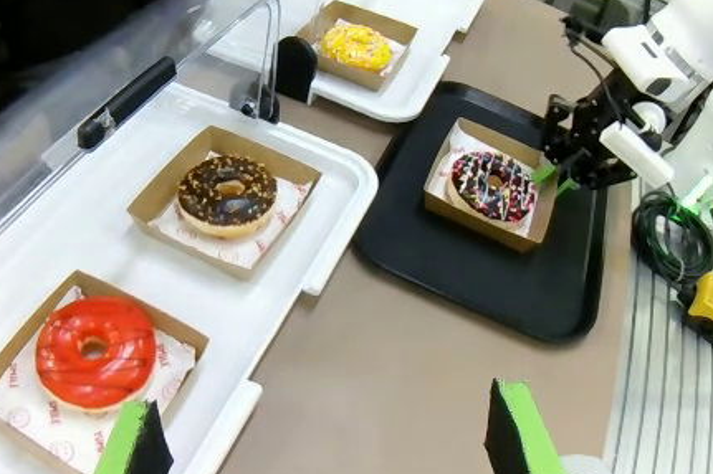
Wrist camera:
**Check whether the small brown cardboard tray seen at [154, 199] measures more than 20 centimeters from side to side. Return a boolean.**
False

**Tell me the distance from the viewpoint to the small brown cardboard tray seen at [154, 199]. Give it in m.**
Approx. 0.529 meters

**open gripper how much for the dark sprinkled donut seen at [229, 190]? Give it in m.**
Approx. 0.091 meters

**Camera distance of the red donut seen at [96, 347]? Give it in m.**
Approx. 0.420 meters

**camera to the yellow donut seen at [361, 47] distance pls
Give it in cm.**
Approx. 71.5 centimeters

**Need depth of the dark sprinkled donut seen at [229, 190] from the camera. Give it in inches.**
Approx. 21.3 inches

